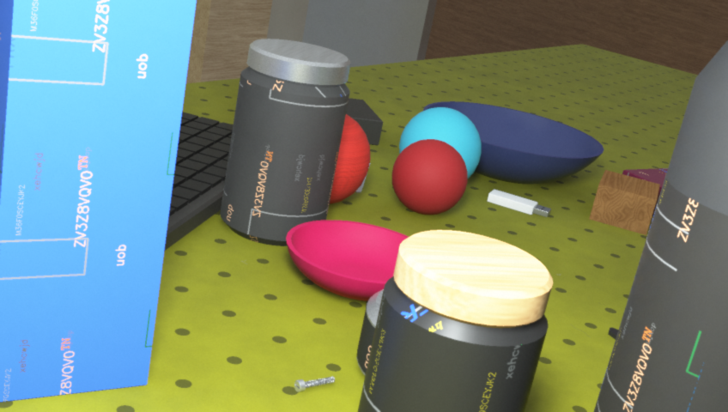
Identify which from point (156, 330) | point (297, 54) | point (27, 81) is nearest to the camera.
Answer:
point (27, 81)

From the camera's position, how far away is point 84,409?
0.405m

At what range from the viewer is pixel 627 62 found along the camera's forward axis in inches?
68.03

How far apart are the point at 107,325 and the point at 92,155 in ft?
0.254

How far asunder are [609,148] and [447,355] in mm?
744

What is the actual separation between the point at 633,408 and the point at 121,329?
0.213m

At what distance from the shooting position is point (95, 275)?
0.398 meters

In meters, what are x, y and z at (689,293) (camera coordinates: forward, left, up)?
(0.325, -0.110, -0.029)

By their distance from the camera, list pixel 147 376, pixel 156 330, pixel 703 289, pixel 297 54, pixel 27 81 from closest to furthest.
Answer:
1. pixel 703 289
2. pixel 27 81
3. pixel 147 376
4. pixel 156 330
5. pixel 297 54

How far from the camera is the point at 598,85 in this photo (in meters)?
1.431

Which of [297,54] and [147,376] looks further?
[297,54]

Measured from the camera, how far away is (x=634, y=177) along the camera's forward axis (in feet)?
2.779

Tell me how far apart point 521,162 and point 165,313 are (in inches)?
15.59

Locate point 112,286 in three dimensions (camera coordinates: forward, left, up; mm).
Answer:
(403, 106, -34)

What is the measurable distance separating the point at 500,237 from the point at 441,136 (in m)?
0.097

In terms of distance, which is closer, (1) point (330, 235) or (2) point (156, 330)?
(2) point (156, 330)

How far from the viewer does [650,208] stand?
774 mm

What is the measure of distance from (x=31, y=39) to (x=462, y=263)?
17.9cm

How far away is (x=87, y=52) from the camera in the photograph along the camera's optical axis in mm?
361

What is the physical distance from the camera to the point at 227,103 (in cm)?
92.6

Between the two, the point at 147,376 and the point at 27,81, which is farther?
the point at 147,376

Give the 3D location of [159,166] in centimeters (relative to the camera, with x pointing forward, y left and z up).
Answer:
(39.4, 8.4, 1.6)

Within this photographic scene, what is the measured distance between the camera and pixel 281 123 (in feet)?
1.904
